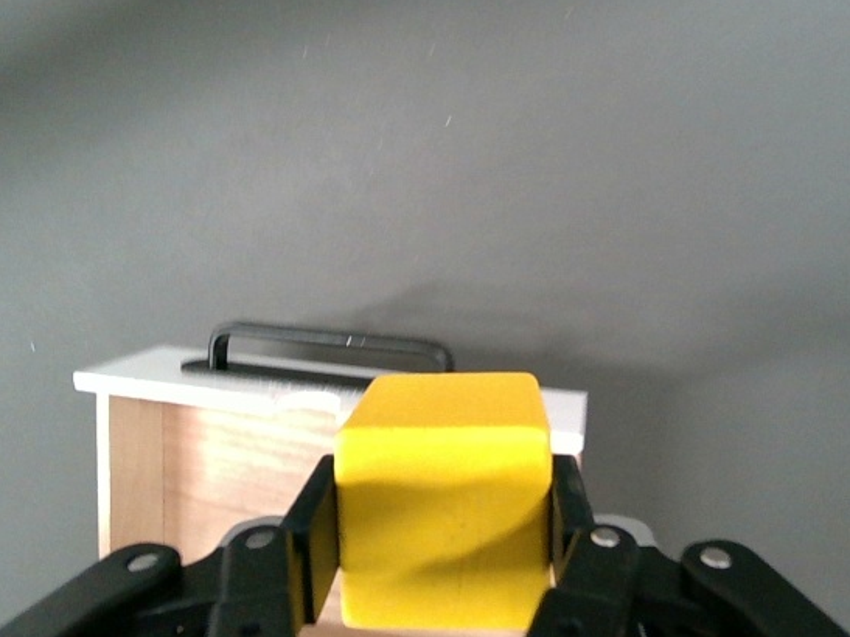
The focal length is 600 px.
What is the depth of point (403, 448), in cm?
13.8
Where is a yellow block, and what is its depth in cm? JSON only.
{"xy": [442, 462], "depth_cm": 13.7}
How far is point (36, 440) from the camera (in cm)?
60.4
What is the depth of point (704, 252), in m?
0.458
